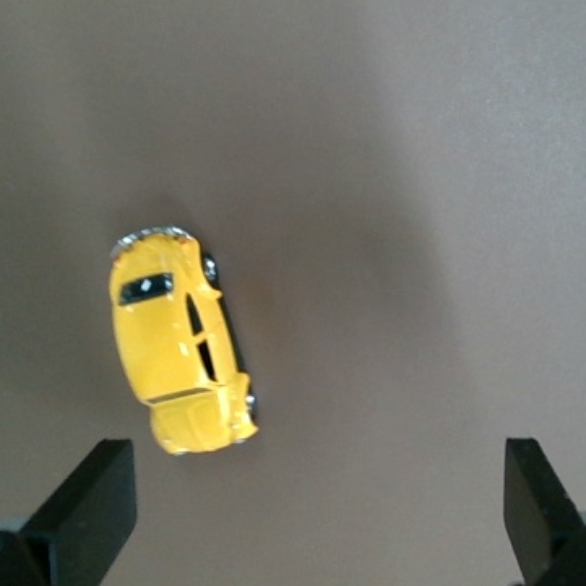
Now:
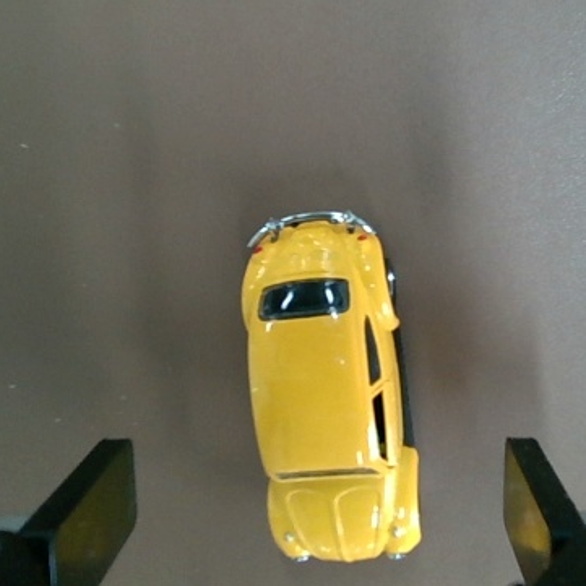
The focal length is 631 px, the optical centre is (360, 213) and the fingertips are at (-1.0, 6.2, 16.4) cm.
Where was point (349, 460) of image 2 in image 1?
[188, 384]
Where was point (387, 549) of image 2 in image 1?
[232, 438]
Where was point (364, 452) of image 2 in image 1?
[197, 378]
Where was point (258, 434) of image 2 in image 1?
[130, 377]
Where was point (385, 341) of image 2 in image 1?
[206, 306]
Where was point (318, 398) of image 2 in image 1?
[163, 349]
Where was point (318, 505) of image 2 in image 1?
[180, 417]
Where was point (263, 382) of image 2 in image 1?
[129, 345]
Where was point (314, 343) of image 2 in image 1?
[156, 316]
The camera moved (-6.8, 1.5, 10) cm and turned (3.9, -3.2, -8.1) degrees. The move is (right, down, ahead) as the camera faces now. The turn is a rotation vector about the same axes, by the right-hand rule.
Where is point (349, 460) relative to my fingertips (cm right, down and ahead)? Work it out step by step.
Match in image 1: (188, 384)
Lens distortion: small
With the camera's turn undone = (188, 384) rotated by (-3.9, 3.2, 8.1) degrees = (197, 404)
Disparity in x = 197 − 349 = -152 px
Pixels from centre = 197 − 360 = -163 px
Depth = (focal length × move right − pixels from centre × move ahead) ÷ disparity = (631 × (-6.8) − (-163) × 10) ÷ (-152) = (-4290.8 − (-1630)) ÷ (-152) = -2660.8 ÷ (-152) = 17.5 cm
Right of the camera = (x − centre x) × depth ÷ focal length = (349 − 360) × 17.5 ÷ 631 = -0.3 cm
Down from the camera = (y − centre y) × depth ÷ focal length = (460 − 213) × 17.5 ÷ 631 = 6.9 cm
Offset = (right, down, depth) − fingertips = (-0.3, 6.9, 17.5) − (-1.0, 6.2, 16.4) = (0.7, 0.7, 1.1) cm
Would closing now pinch that exact spot? maybe
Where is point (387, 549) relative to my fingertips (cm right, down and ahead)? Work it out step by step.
Match in image 1: (232, 438)
Lens distortion: small
With the camera's turn undone = (232, 438) rotated by (-3.9, 3.2, 8.1) degrees = (232, 466)
Disparity in x = 232 − 387 = -155 px
Pixels from centre = 232 − 360 = -128 px
Depth = (focal length × move right − pixels from centre × move ahead) ÷ disparity = (631 × (-6.8) − (-128) × 10) ÷ (-155) = (-4290.8 − (-1280)) ÷ (-155) = -3010.8 ÷ (-155) = 19.4 cm
Right of the camera = (x − centre x) × depth ÷ focal length = (387 − 360) × 19.4 ÷ 631 = 0.8 cm
Down from the camera = (y − centre y) × depth ÷ focal length = (549 − 213) × 19.4 ÷ 631 = 10.3 cm
Offset = (right, down, depth) − fingertips = (0.8, 10.3, 19.4) − (-1.0, 6.2, 16.4) = (1.8, 4.1, 3.0) cm
Would closing now pinch that exact spot? no
